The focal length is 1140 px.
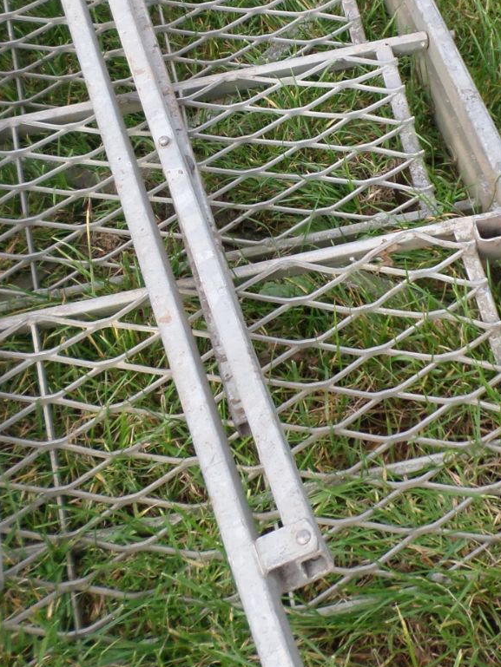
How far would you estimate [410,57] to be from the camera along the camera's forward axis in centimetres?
294

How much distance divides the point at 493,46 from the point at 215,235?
1.04 meters

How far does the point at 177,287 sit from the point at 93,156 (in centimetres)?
75

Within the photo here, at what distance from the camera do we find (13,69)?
309 cm

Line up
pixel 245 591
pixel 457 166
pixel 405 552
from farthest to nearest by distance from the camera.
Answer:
1. pixel 457 166
2. pixel 405 552
3. pixel 245 591

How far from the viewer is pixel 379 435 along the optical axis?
2.37 metres

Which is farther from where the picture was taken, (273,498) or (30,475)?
(30,475)

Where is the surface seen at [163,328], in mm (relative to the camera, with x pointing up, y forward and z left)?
(13, 2113, 159)

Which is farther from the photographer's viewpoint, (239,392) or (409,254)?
(409,254)

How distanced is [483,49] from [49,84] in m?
1.18

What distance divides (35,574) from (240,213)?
0.97 m

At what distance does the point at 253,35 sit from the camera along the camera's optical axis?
9.91 feet

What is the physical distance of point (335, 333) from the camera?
8.16 ft

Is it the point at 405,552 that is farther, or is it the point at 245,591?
the point at 405,552

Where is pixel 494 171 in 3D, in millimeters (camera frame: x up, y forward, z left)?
(356, 2481, -535)

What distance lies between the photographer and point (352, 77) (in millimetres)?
2912

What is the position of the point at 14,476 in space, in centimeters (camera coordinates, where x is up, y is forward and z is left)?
(-29, 243, 49)

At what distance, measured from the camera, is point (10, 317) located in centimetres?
254

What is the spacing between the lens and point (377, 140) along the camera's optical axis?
8.97ft

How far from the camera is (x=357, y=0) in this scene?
3115 millimetres

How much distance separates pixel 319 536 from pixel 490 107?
1.48m

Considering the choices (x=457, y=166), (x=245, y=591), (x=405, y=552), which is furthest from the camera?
(x=457, y=166)

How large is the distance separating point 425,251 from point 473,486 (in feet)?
1.86
